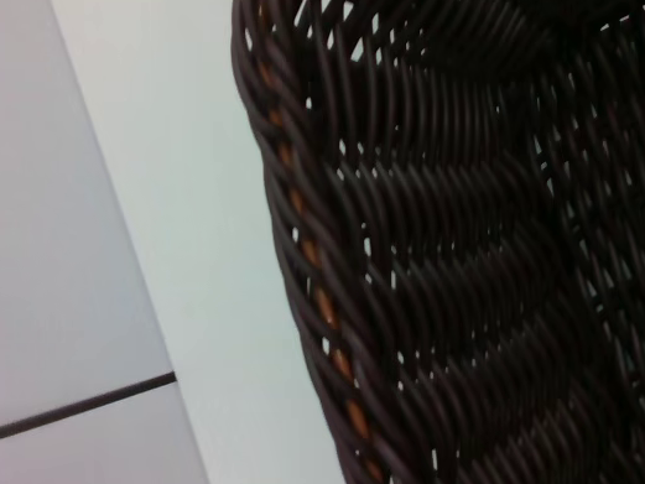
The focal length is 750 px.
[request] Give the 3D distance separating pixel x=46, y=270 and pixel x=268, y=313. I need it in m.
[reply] 0.085 meters
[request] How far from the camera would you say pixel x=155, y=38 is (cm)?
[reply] 30.8 centimeters
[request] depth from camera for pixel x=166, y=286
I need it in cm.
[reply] 31.8 centimeters
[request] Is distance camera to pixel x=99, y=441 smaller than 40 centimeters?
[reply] Yes
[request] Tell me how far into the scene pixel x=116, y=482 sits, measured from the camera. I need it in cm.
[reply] 27.9 centimeters
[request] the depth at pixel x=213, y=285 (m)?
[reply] 0.307 meters
